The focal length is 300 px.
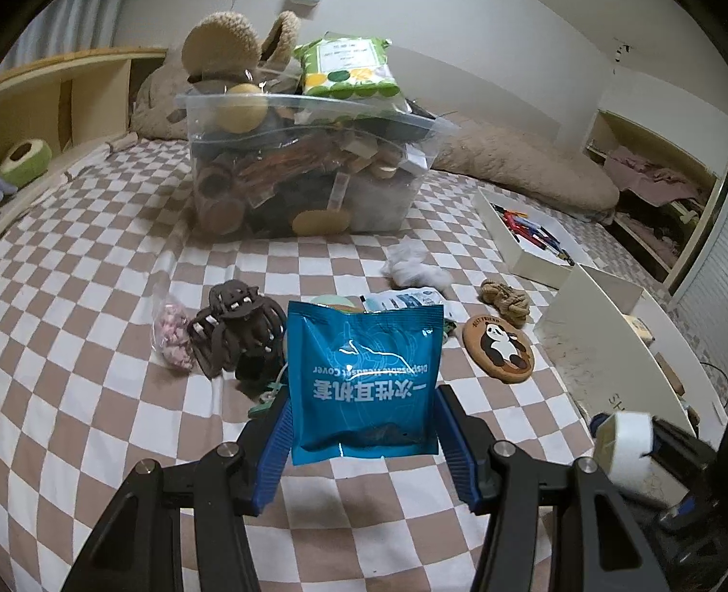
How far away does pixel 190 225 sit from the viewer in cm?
35.4

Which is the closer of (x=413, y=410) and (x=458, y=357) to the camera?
(x=413, y=410)

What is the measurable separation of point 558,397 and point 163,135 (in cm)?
100.8

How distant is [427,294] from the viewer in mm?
322

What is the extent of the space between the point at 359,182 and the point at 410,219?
0.541 feet

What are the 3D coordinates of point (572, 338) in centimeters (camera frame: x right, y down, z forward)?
(24.9, 4.6, 28.7)

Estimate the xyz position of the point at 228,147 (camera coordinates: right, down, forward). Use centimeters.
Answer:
(-15.3, -17.2, 28.1)

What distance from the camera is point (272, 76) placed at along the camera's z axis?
0.26 m

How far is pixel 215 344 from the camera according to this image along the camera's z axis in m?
0.20

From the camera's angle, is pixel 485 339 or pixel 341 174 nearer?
pixel 485 339

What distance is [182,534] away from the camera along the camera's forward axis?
108mm

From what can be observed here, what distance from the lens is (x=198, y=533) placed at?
0.133 feet

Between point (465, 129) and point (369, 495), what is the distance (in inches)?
39.45

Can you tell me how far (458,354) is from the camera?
288mm

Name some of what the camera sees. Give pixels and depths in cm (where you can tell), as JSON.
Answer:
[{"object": "panda coaster", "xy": [506, 343], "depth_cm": 30.8}, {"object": "clear plastic container", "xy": [308, 179]}, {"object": "checked bedspread", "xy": [78, 324]}, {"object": "white wad", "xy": [417, 271], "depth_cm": 33.5}, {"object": "blue foil sachet", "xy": [364, 381], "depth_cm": 10.4}]

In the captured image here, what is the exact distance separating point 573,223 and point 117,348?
1297 mm

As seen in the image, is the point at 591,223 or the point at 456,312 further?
the point at 591,223

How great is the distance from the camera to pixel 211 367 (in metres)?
0.20
